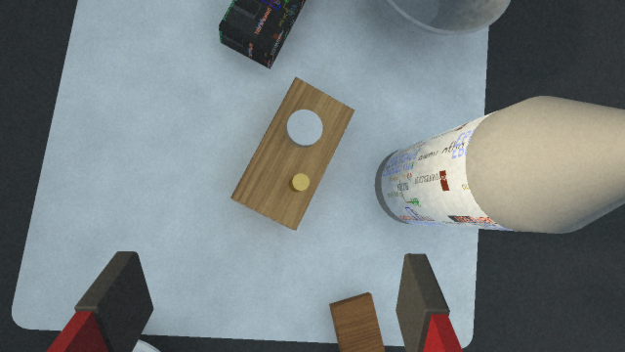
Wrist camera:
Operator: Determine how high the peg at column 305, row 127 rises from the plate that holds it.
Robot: 1.1 cm.
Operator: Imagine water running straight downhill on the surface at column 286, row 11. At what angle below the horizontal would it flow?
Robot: 0°.
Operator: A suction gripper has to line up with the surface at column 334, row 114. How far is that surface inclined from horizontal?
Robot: 0°.
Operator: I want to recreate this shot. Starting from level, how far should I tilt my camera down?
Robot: 77°.
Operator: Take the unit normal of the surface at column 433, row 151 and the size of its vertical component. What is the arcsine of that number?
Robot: 0°.
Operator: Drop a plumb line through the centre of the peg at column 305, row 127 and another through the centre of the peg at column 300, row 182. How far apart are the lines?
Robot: 4.2 cm.
